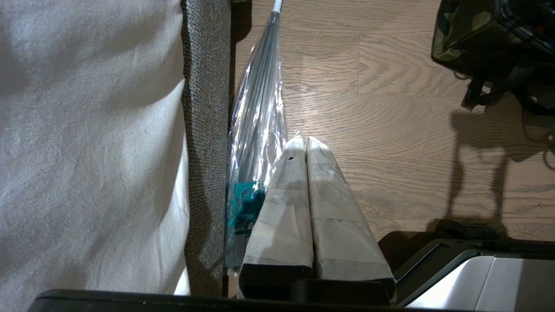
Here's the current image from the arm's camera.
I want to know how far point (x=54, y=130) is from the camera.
about 134 millimetres
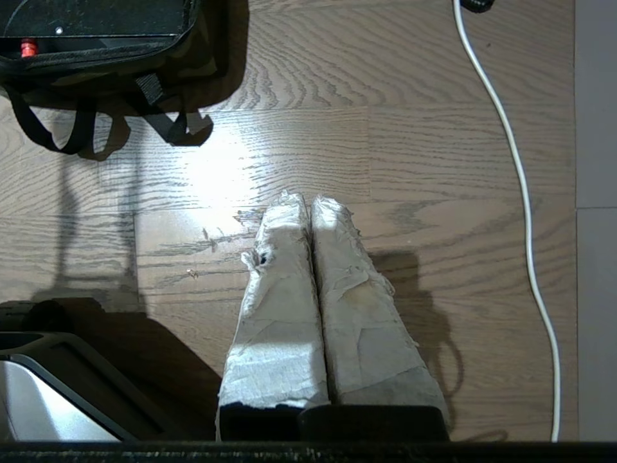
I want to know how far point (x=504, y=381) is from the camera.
about 607 millimetres
